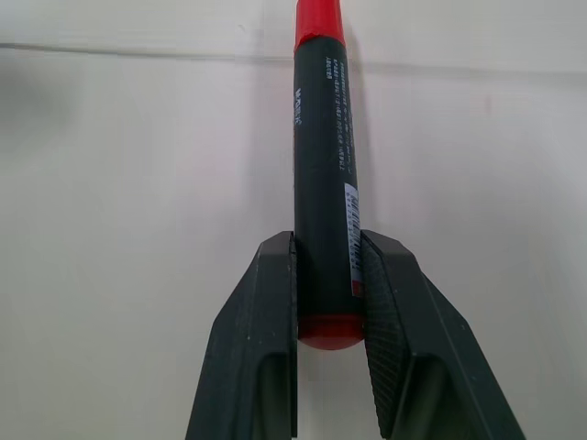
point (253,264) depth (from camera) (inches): 3.1
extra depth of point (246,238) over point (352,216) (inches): 0.8
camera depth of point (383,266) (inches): 2.9
